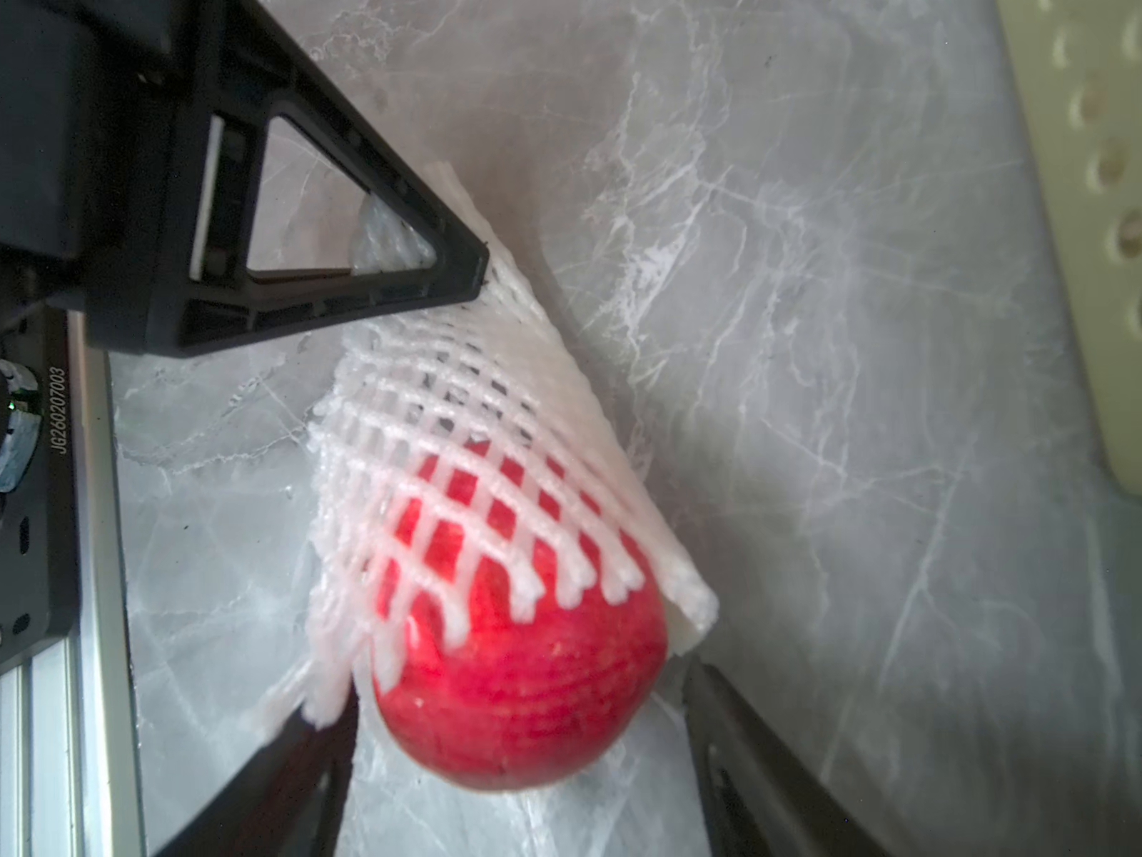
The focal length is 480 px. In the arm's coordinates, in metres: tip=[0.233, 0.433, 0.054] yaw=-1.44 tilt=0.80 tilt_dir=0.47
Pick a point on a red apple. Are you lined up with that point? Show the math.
Red apple: pixel (519, 706)
Going straight down, the gripper lands at: (525, 692)
Error right in the picture ≈ 0.005 m
Error up in the picture ≈ 0.001 m
Picture right, in the arm's axes = (cos(yaw), sin(yaw)) = (cos(-1.44), sin(-1.44)) = (0.130, -0.991)
Picture up, in the arm's axes = (-sin(yaw), cos(yaw)) = (0.991, 0.130)
Move = error right * picture right + error up * picture up = 0.005 * (0.130, -0.991) + 0.001 * (0.991, 0.130) = (0.002, -0.005) m
New position = tip + move = (0.233, 0.433) + (0.002, -0.005) = (0.235, 0.428) m
Distance to move = sqrt(0.002^2 + (-0.005)^2) = 0.005 m
Lined up (within 0.02 m)? 0.005 < 0.02, so yes
